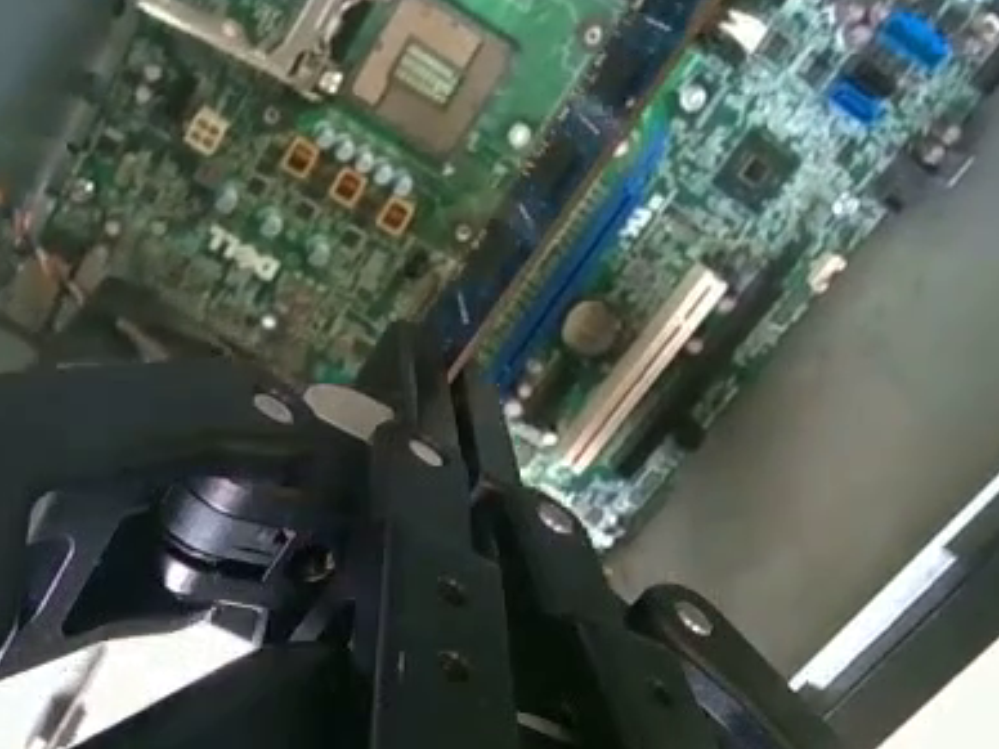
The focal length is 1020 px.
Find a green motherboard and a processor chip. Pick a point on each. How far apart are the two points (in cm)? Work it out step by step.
Green motherboard: at (284, 194), depth ≈ 34.6 cm
Processor chip: at (433, 65), depth ≈ 32.6 cm
Gap in the image plane ≈ 6.2 cm
Depth gap = 34.6 - 32.6 = 2.0 cm
Straight-line distance = sqrt(gap in the image plane^2 + depth gap^2) = sqrt(6.2^2 + 2.0^2) = 6.5 cm
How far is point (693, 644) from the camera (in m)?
0.109
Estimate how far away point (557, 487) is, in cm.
39.5
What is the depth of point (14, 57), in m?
0.250
